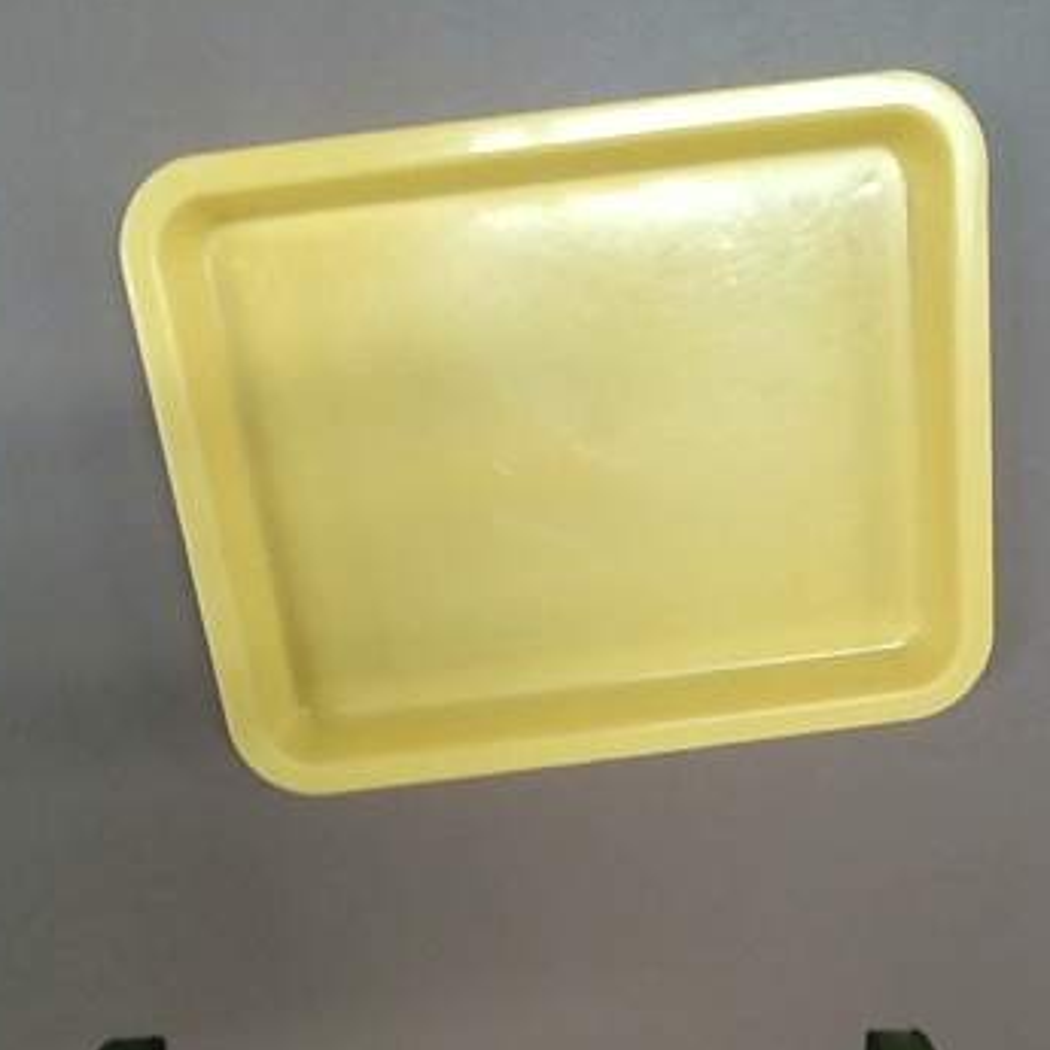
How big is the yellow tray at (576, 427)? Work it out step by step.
True size: about 33.5 cm
Edges: (173, 485), (991, 385)
Size in the image = sqrt((991 - 173)^2 + (485 - 385)^2) = 824 px
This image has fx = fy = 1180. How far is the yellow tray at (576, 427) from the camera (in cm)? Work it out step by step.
Depth = focal length * true size / size in the image = 1180 * 33.5 / 824 = 48.0 cm
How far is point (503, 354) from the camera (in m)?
0.488
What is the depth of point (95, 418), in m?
0.490
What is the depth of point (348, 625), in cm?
52.3
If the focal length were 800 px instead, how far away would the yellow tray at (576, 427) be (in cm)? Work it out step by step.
Depth = focal length * true size / size in the image = 800 * 33.5 / 824 = 32.5 cm
